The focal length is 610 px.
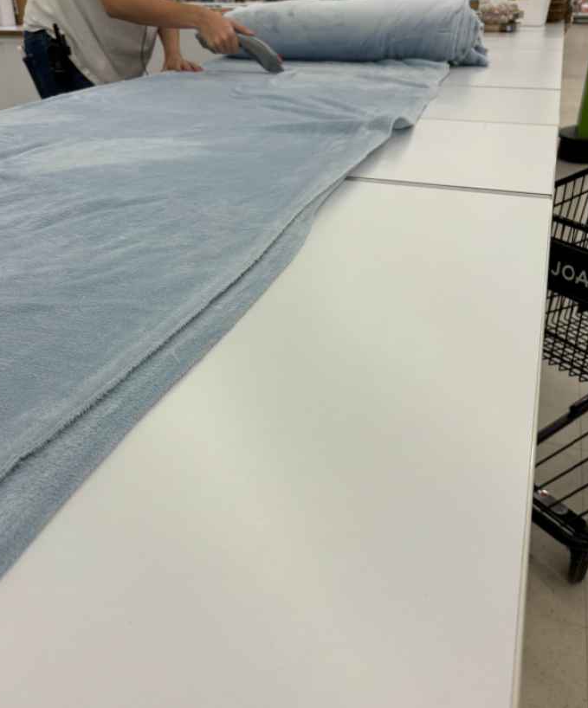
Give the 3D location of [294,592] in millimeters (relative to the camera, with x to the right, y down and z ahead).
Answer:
(0, 129, 332)

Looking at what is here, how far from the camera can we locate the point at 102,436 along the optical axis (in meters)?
0.43

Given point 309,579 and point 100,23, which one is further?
point 100,23

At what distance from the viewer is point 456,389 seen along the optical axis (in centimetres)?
48

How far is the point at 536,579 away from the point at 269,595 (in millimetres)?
1026

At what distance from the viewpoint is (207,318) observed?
1.85 feet

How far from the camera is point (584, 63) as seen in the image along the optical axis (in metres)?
5.36

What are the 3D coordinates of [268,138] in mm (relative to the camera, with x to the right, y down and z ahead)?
(-46, -398, 1116)

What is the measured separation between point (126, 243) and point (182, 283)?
141 mm

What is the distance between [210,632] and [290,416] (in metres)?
0.18

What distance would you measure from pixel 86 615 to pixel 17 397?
0.19 m

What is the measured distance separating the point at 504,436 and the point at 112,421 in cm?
28

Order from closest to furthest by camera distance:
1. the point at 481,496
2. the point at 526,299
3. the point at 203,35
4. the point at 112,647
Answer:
the point at 112,647, the point at 481,496, the point at 526,299, the point at 203,35

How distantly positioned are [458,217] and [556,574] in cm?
78

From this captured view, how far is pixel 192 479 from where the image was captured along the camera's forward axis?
401 millimetres

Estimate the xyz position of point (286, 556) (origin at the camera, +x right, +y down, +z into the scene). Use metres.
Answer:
(0.00, 0.12, 0.35)

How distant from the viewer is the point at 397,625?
0.32 m

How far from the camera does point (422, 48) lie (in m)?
1.88

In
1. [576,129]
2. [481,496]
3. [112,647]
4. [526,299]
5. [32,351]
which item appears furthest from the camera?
[576,129]

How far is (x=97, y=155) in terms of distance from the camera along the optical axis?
1031 millimetres

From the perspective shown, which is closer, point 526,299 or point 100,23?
point 526,299

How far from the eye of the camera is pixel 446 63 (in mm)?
1885

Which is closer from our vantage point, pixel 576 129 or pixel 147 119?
pixel 147 119
